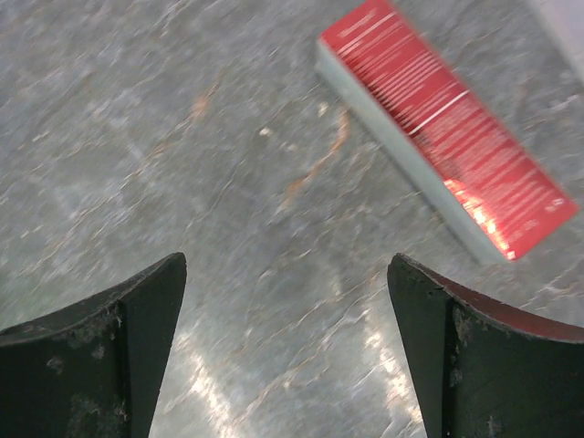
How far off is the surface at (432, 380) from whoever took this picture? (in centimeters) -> 10.6 centimeters.
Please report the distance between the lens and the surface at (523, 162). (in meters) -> 0.223 meters.
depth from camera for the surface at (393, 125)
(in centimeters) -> 23.6 centimeters.
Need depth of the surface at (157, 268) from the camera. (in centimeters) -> 12.8 centimeters.
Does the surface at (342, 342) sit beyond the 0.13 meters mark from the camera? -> Yes.
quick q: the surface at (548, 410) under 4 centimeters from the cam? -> No.
